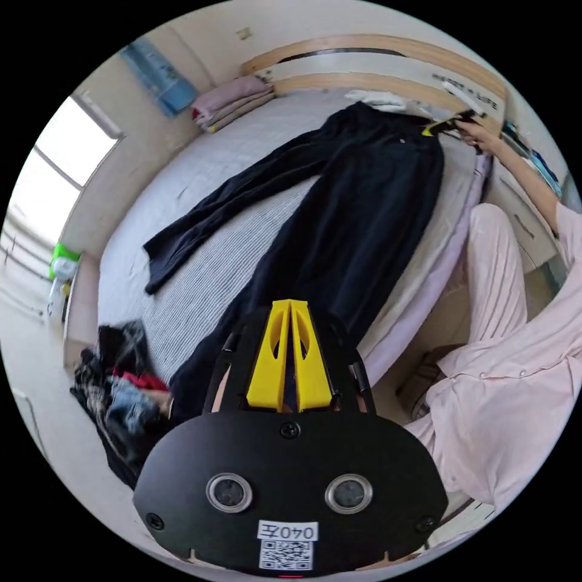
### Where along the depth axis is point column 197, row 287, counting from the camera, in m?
Roughly 0.441 m.

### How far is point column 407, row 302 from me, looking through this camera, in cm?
Roughly 27.3 cm.

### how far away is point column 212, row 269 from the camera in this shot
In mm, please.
Roughly 441 mm.

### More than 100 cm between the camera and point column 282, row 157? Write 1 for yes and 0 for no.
0

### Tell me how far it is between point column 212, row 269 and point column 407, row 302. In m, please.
Roughly 0.474 m.

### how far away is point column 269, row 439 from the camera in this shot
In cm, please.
Roughly 4.3 cm.

